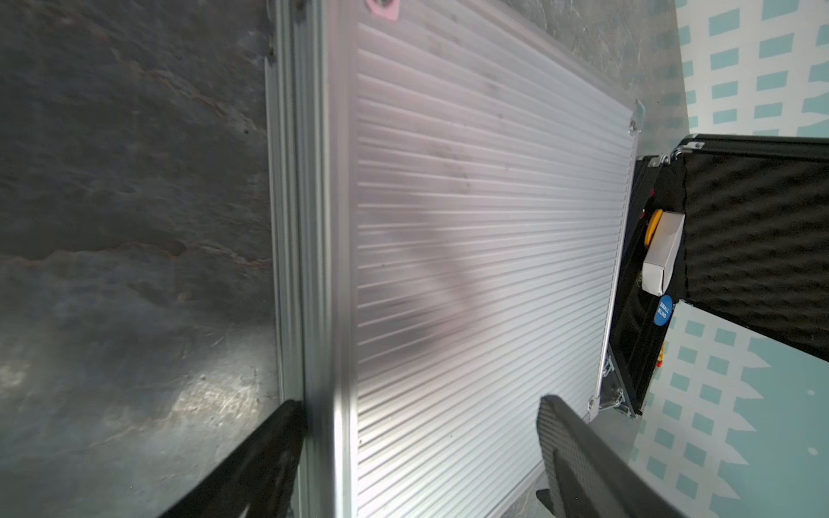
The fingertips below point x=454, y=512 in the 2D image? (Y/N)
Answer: N.
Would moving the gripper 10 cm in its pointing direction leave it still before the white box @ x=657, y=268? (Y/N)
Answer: Y
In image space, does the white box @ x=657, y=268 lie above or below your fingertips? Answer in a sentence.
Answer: In the photo, the white box @ x=657, y=268 is above the fingertips.
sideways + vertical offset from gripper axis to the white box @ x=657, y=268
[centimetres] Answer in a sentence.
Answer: Move the gripper 27.7 cm to the right and 8.1 cm down.
